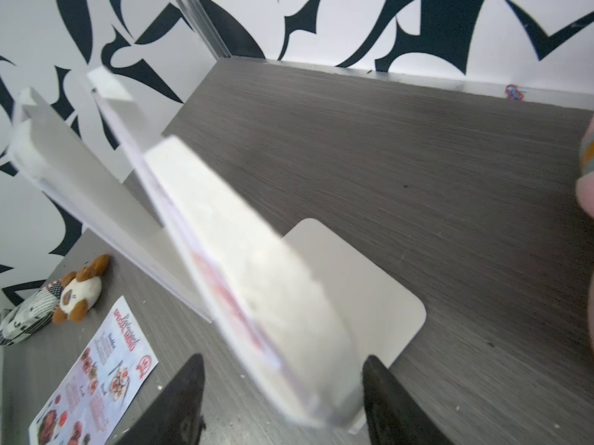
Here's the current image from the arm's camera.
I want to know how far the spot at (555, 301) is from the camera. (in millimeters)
176
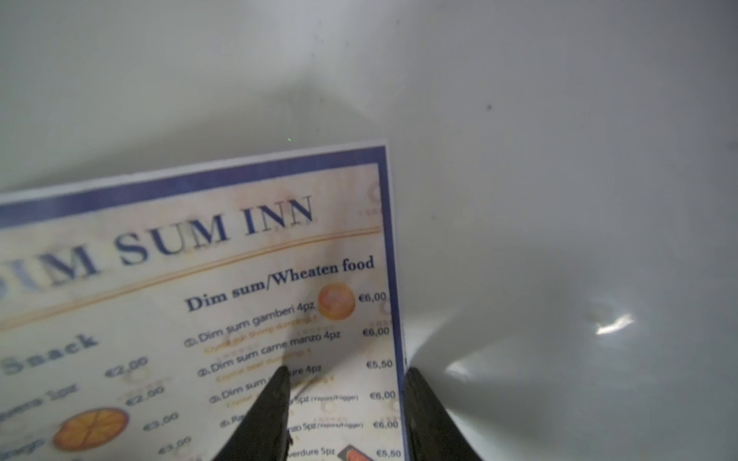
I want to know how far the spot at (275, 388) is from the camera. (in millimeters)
81
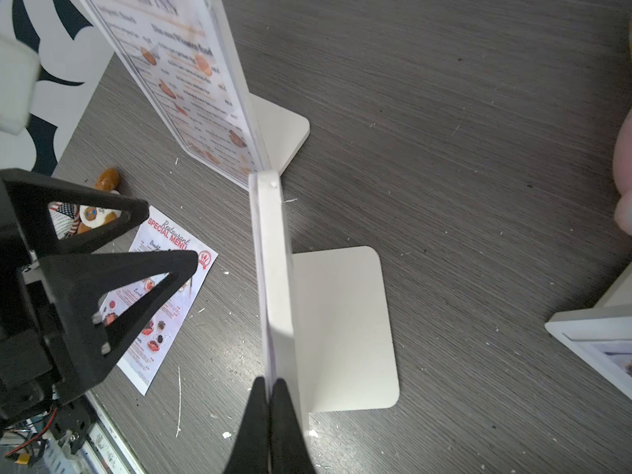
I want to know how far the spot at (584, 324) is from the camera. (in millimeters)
219
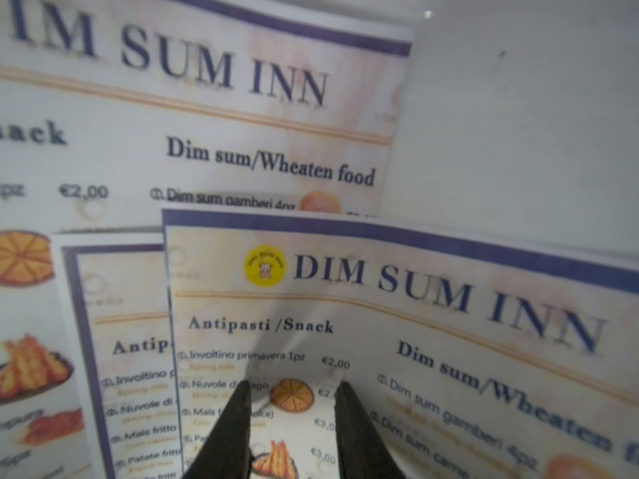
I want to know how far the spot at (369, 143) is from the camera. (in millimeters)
76
